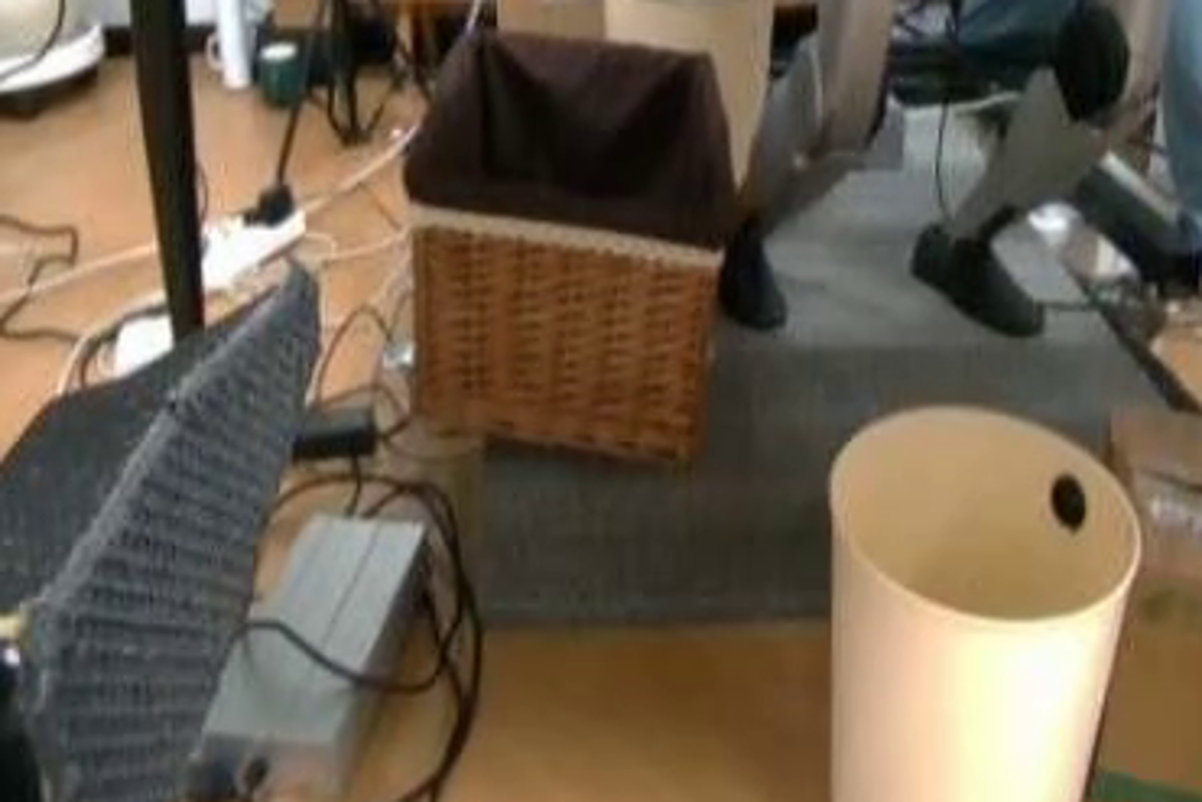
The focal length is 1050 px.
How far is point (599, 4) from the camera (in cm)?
220.4
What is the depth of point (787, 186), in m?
1.211
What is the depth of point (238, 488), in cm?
10.2
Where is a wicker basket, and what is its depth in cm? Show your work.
Pixel: (563, 336)
Endpoints: (416, 318), (706, 356)
Size in pixels = √((706 - 416)² + (356 - 318)²) = 292 px
Real size ≈ 29.2 cm
Distance from the camera = focal length × real size / size in pixels = 1050 × 29.2 / 292 = 105.0 cm
